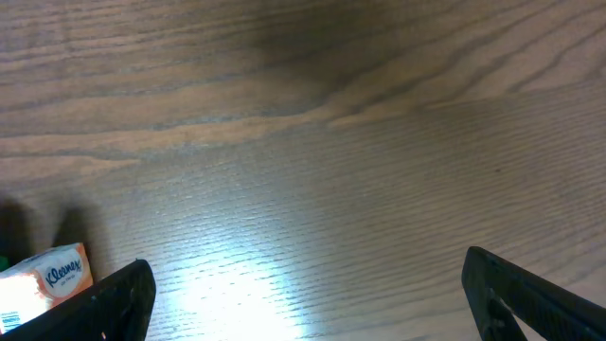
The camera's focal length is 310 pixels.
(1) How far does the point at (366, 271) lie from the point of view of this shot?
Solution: Looks like 0.241 metres.
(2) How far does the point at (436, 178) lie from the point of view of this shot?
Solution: Looks like 0.240 metres.
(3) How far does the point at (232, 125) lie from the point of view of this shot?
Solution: Looks like 0.224 metres.
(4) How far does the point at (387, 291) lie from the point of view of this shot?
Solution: Looks like 0.244 metres.
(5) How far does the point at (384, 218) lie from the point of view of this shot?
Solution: Looks like 0.239 metres.
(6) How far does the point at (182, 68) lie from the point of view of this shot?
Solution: Looks like 0.217 metres.
